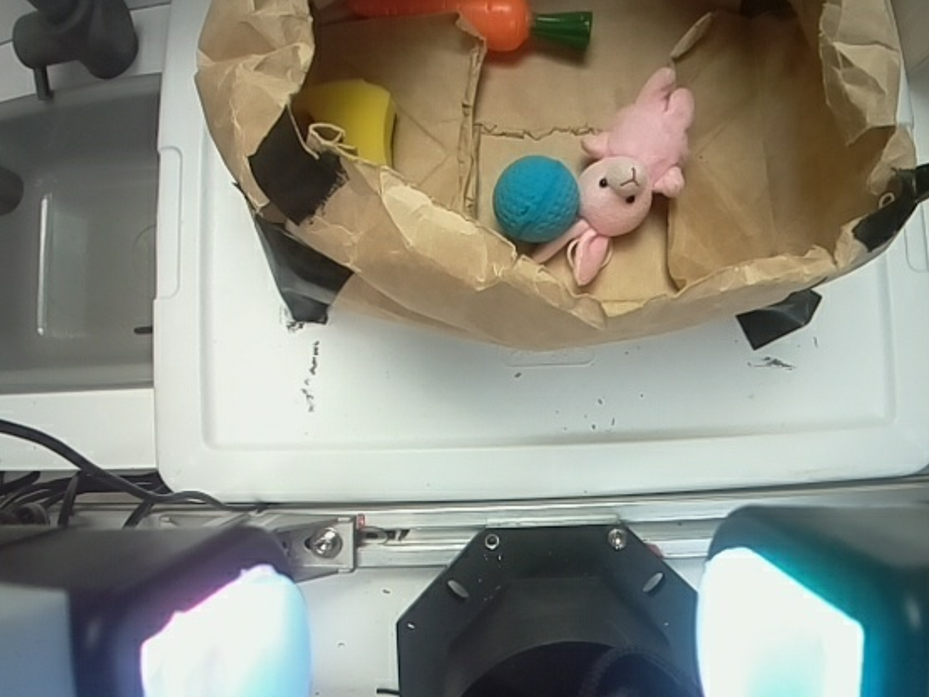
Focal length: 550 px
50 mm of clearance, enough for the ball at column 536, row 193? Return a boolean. true
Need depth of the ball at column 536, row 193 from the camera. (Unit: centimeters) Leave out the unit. 25
